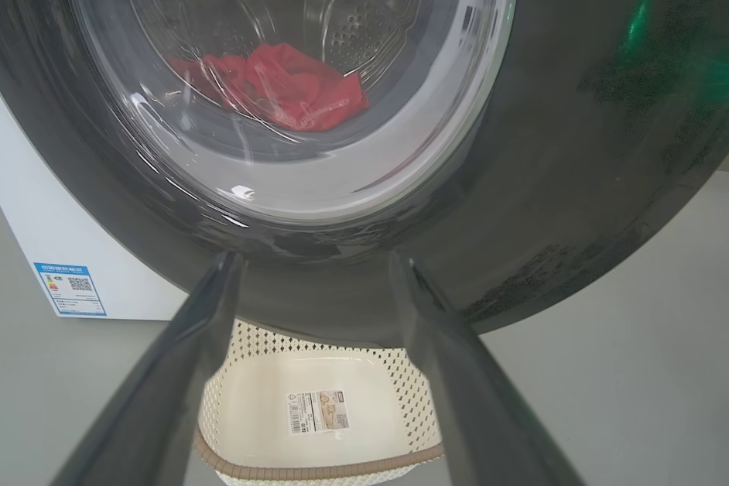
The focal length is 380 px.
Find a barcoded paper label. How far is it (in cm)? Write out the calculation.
Pixel: (317, 407)
Opposite edges: (288, 414), (345, 409)
Size in pixels = √((345 - 288)² + (414 - 409)²) = 57 px
Actual size ≈ 8.0 cm
Depth = focal length × actual size / size in pixels = 380 × 8.0 / 57 = 53.3 cm
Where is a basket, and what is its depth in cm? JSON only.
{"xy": [289, 384], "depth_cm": 54.7}
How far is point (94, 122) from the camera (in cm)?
33.9
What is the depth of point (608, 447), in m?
0.53
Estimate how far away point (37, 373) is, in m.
0.51
